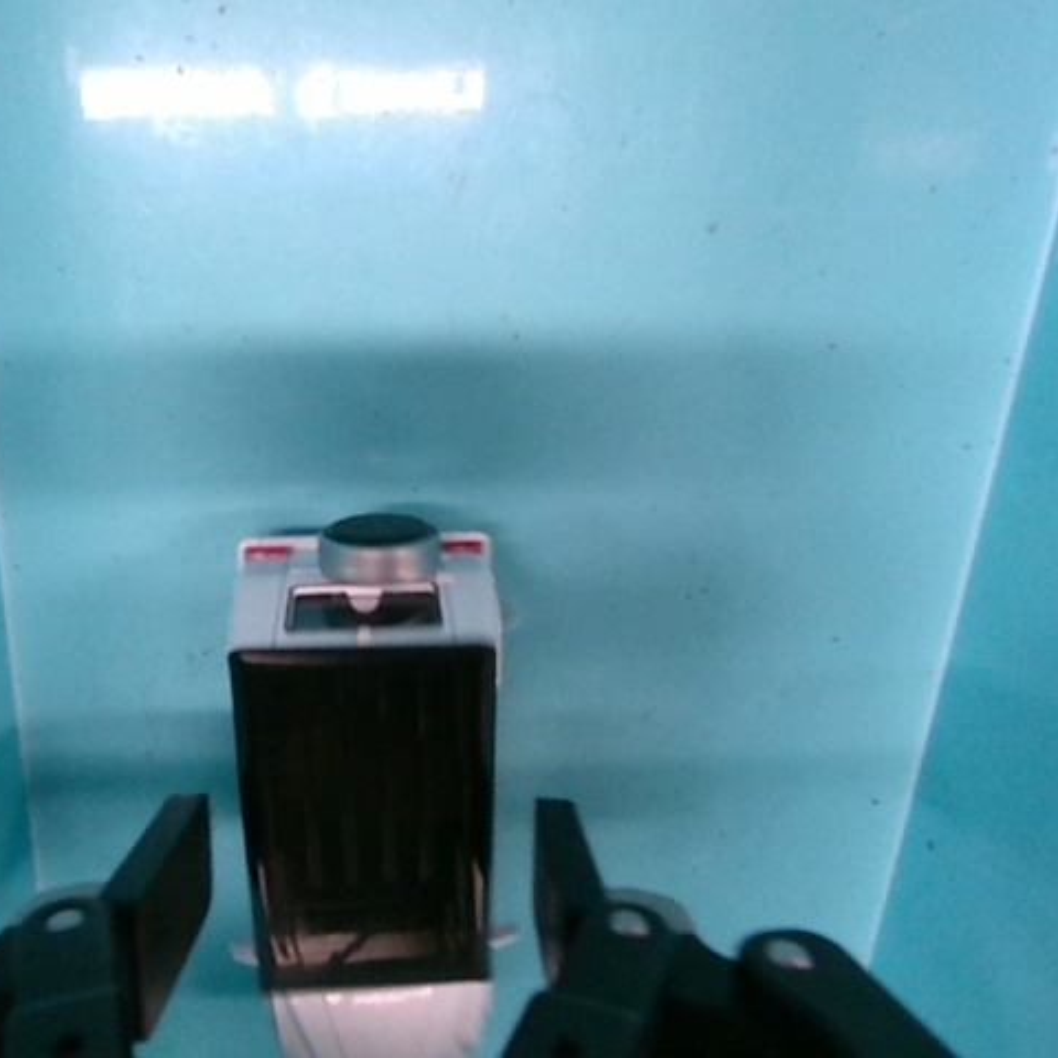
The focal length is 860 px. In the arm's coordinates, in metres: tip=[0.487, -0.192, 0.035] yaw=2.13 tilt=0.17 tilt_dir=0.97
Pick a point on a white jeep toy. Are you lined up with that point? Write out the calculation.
White jeep toy: pixel (362, 752)
Where the gripper would land: (377, 842)
Error right in the image ~ -0.002 m
Error up in the image ~ 0.026 m
Image right, in the arm's axes = (cos(yaw), sin(yaw)) = (cos(2.13), sin(2.13)) = (-0.531, 0.848)
Image up, in the arm's axes = (-sin(yaw), cos(yaw)) = (-0.848, -0.531)
Move = error right * image right + error up * image up = -0.002 * (-0.531, 0.848) + 0.026 * (-0.848, -0.531) = (-0.021, -0.016) m
Goal = tip + move = (0.487, -0.192) + (-0.021, -0.016) = (0.466, -0.208) m
Length of the move = sqrt((-0.021)**2 + (-0.016)**2) = 0.026 m
Lined up (within 0.02 m)? 0.026 >= 0.02, so no
